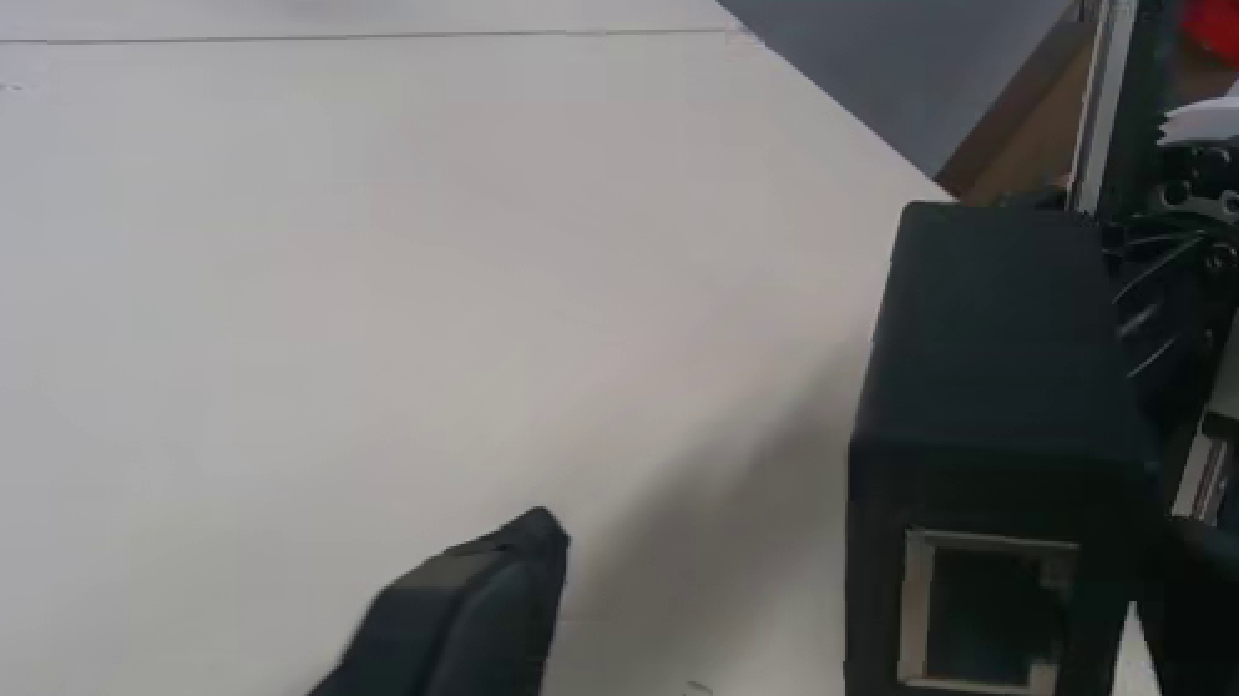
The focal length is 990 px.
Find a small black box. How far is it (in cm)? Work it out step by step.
Pixel: (1005, 505)
Opposite edges: (845, 580), (1131, 592)
Span in the image = √((1131 − 845)² + (592 − 580)²) = 286 px
Actual span ≈ 2.4 cm
Depth = focal length × actual span / span in the image = 990 × 2.4 / 286 = 8.3 cm
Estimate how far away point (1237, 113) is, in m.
0.160
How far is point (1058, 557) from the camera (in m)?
0.081
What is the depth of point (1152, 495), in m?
0.078
